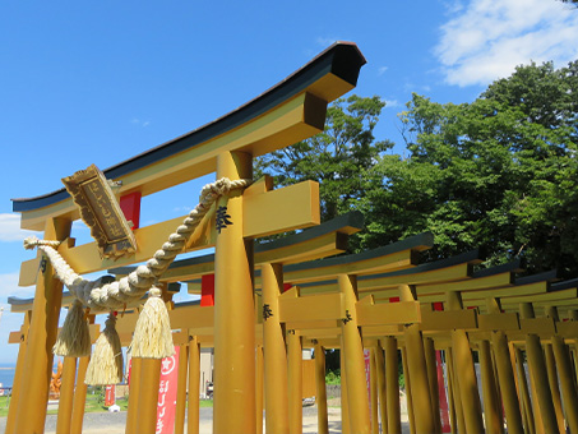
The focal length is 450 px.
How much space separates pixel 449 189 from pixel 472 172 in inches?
43.4

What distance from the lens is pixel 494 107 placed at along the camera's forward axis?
21.8 metres

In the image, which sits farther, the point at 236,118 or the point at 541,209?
the point at 541,209

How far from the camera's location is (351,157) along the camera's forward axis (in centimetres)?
2128

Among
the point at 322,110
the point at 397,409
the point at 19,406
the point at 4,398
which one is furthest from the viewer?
the point at 4,398

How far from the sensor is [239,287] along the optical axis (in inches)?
141

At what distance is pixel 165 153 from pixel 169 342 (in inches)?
73.0

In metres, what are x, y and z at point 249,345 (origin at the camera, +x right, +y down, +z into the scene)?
(-0.31, 1.00, 3.51)

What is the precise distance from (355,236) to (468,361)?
39.0ft

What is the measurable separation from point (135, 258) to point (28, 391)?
2.25 m

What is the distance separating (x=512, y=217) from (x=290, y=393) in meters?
13.6

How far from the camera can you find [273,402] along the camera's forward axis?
452 cm

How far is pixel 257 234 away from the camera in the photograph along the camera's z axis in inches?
144

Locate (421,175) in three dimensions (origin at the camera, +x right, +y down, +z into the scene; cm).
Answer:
(540, -170, 1865)

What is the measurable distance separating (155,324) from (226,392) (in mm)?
786

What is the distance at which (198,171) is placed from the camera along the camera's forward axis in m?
4.33

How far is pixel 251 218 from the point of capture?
368cm

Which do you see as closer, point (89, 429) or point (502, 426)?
point (502, 426)

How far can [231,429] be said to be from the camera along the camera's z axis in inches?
131

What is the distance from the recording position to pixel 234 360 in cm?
343

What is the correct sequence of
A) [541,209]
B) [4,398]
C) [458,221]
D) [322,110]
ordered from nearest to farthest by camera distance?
[322,110]
[541,209]
[458,221]
[4,398]

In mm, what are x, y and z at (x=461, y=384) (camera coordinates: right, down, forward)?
(2669, 2607, 7122)

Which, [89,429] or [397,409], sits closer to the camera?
[397,409]
